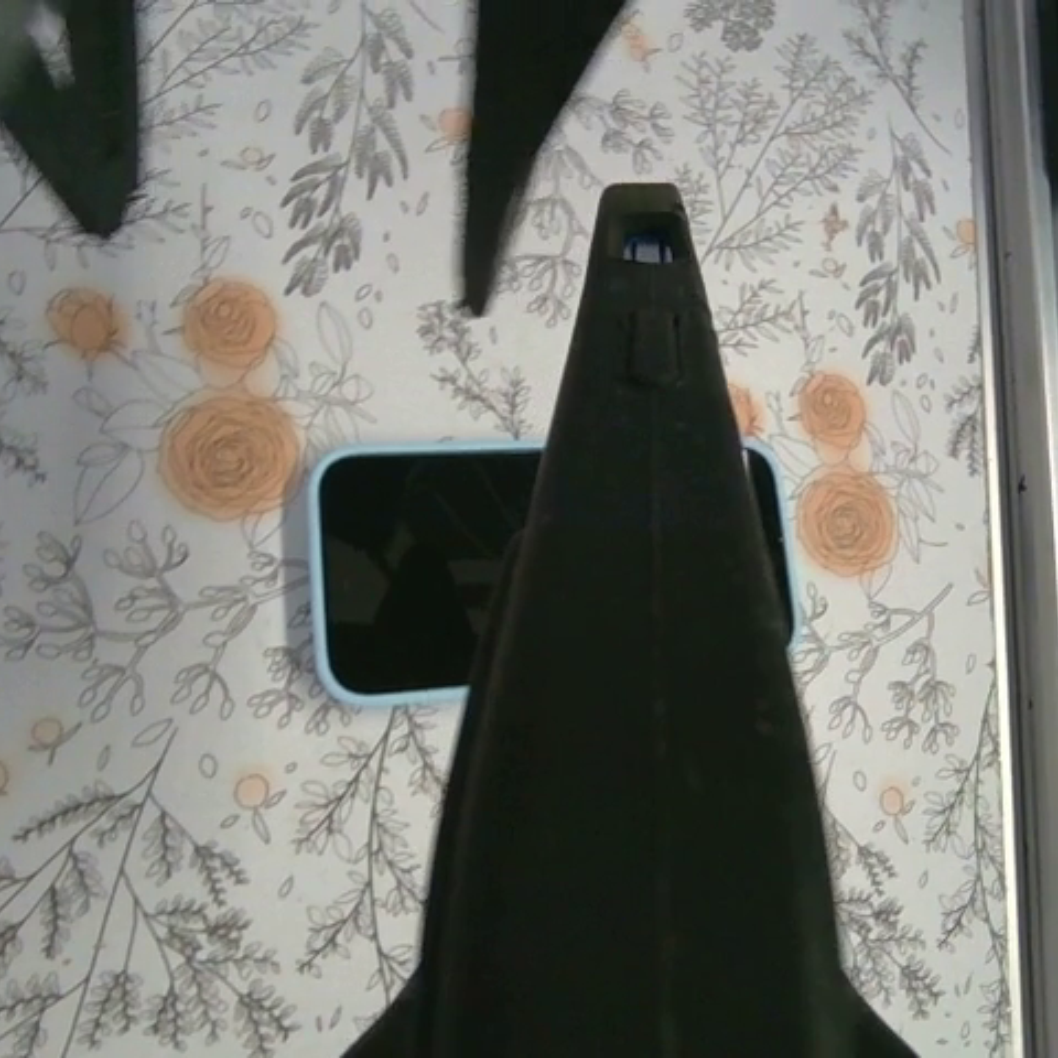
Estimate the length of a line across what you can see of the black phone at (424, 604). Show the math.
Physical size ≈ 7.4 cm
Endpoints: (424, 446), (424, 699)
Size in pixels = 699 − 446 = 253 px
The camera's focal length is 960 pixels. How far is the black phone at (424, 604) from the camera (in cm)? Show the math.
Depth = focal length × physical size / size in pixels = 960 × 7.4 / 253 = 28.1 cm
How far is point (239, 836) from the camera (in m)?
0.26
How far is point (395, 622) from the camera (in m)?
0.27
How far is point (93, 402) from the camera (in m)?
0.27
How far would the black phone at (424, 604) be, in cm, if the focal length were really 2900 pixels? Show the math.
Depth = focal length × physical size / size in pixels = 2900 × 7.4 / 253 = 84.8 cm
